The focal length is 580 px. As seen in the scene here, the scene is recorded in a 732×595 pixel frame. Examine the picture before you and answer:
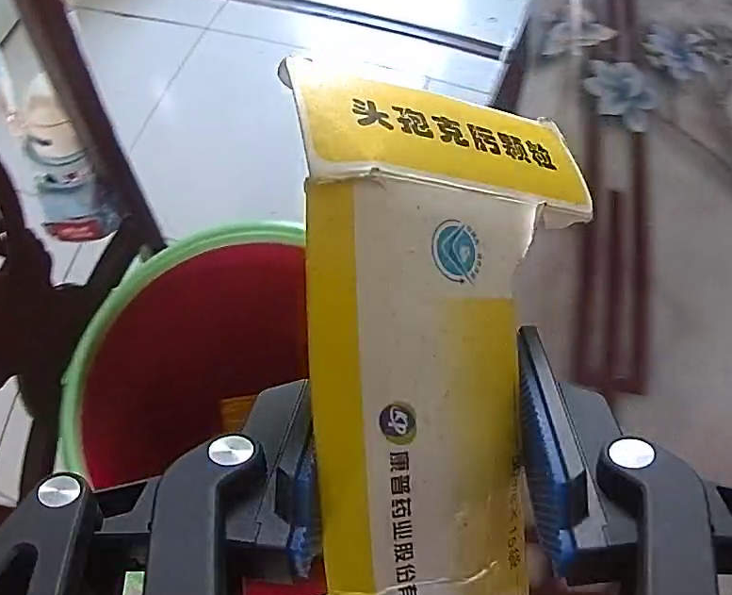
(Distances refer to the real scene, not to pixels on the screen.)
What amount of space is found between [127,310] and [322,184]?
0.31 m

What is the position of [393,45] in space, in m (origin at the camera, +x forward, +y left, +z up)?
(1.374, -0.062, 0.636)

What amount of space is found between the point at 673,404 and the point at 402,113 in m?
0.24

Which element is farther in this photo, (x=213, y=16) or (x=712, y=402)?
(x=213, y=16)

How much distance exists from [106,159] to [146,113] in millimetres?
845

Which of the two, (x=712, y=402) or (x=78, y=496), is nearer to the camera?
(x=78, y=496)

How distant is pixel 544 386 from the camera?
9.6 centimetres

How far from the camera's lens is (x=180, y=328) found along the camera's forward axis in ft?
1.33

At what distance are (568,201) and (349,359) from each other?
0.06 m

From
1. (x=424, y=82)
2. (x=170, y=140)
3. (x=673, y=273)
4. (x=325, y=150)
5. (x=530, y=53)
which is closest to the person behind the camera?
(x=325, y=150)

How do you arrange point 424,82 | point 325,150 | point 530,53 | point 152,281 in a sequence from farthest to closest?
point 424,82 → point 530,53 → point 152,281 → point 325,150

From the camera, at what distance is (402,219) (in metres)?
0.09

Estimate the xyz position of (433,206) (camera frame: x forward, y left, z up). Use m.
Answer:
(0.096, -0.011, 0.015)

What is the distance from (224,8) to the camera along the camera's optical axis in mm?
1386

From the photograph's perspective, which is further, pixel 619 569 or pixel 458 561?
pixel 458 561

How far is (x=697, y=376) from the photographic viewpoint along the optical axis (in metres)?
0.27

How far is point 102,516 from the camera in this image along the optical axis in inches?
3.02

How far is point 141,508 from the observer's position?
7.6cm

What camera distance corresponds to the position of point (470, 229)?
0.324 feet

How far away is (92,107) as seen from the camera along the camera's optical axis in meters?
0.43

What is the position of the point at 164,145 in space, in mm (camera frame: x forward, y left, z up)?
(1193, 451, 318)

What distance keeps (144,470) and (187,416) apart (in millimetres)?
69

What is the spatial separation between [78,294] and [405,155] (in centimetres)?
49.1
